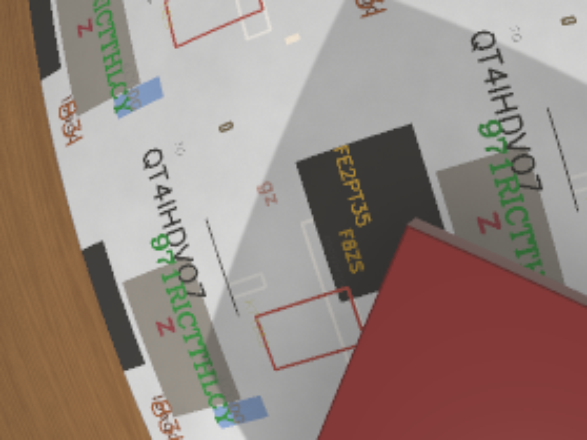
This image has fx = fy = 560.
In this picture, how far from the camera is the box at (518, 434) in inches? around 6.6 inches
In this picture, how far from the camera is the surface at (266, 253) in inches? around 10.2 inches
In this picture, how far from the camera is the surface at (585, 230) in inches? around 8.8 inches
In this picture, how far from the camera is the surface at (83, 118) in inches? around 11.2 inches
